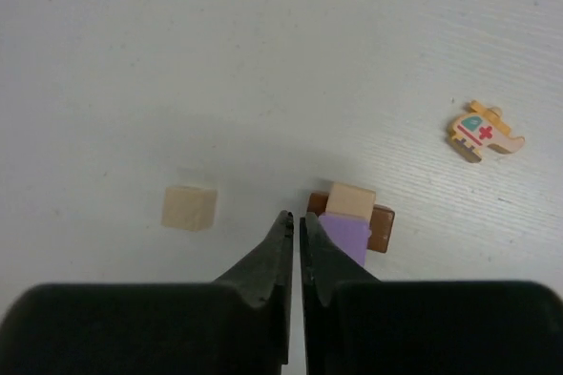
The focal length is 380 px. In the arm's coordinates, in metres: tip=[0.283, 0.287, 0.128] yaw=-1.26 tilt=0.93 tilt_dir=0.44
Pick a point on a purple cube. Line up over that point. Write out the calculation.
Purple cube: at (347, 232)
Going straight down, the gripper lands at: (324, 206)
Gap right in the image ≈ 0.018 m
Gap up in the image ≈ -0.014 m
Image right, in the arm's axes = (cos(yaw), sin(yaw)) = (cos(-1.26), sin(-1.26)) = (0.306, -0.952)
Image up, in the arm's axes = (-sin(yaw), cos(yaw)) = (0.952, 0.306)
Move = gap right × image right + gap up × image up = 0.018 × (0.306, -0.952) + (-0.014) × (0.952, 0.306) = (-0.008, -0.021) m
Goal = tip + move = (0.283, 0.287) + (-0.008, -0.021) = (0.275, 0.266) m
Distance to move = √((-0.008)² + (-0.021)²) = 0.022 m
Already lined up (within 0.02 m)? 0.022 ≥ 0.02, so no
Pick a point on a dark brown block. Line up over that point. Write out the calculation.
Dark brown block: at (382, 222)
Going straight down, the gripper lands at: (324, 206)
Gap right in the image ≈ 0.039 m
Gap up in the image ≈ -0.012 m
Image right, in the arm's axes = (cos(yaw), sin(yaw)) = (cos(-1.26), sin(-1.26)) = (0.306, -0.952)
Image up, in the arm's axes = (-sin(yaw), cos(yaw)) = (0.952, 0.306)
Move = gap right × image right + gap up × image up = 0.039 × (0.306, -0.952) + (-0.012) × (0.952, 0.306) = (0.001, -0.041) m
Goal = tip + move = (0.283, 0.287) + (0.001, -0.041) = (0.284, 0.246) m
Distance to move = √(0.001² + (-0.041)²) = 0.041 m
Already lined up (within 0.02 m)? 0.041 ≥ 0.02, so no
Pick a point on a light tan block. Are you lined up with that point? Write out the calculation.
Light tan block: at (188, 210)
Going straight down, the gripper lands at: (324, 206)
Gap right in the image ≈ -0.100 m
Gap up in the image ≈ -0.003 m
Image right, in the arm's axes = (cos(yaw), sin(yaw)) = (cos(-1.26), sin(-1.26)) = (0.306, -0.952)
Image up, in the arm's axes = (-sin(yaw), cos(yaw)) = (0.952, 0.306)
Move = gap right × image right + gap up × image up = -0.100 × (0.306, -0.952) + (-0.003) × (0.952, 0.306) = (-0.033, 0.094) m
Goal = tip + move = (0.283, 0.287) + (-0.033, 0.094) = (0.250, 0.381) m
Distance to move = √((-0.033)² + 0.094²) = 0.100 m
Lined up (within 0.02 m)? 0.100 ≥ 0.02, so no
